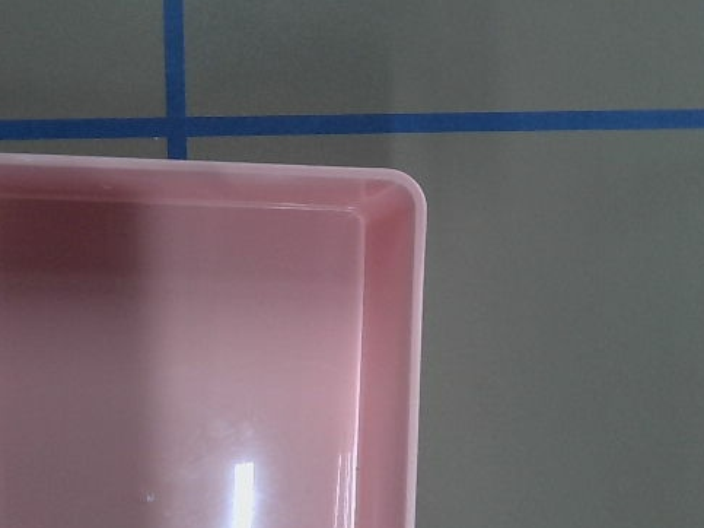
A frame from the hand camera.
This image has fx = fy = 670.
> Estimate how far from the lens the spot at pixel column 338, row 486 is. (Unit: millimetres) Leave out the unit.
362
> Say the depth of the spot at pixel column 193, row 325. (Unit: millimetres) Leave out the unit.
350
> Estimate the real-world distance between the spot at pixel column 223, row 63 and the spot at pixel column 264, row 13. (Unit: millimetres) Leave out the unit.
33
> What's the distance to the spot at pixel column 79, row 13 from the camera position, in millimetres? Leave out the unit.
341
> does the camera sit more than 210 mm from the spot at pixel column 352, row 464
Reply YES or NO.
YES
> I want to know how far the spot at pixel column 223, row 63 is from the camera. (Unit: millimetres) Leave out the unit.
349
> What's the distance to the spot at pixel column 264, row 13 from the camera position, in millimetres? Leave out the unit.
350
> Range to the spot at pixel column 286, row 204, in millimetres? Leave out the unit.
351
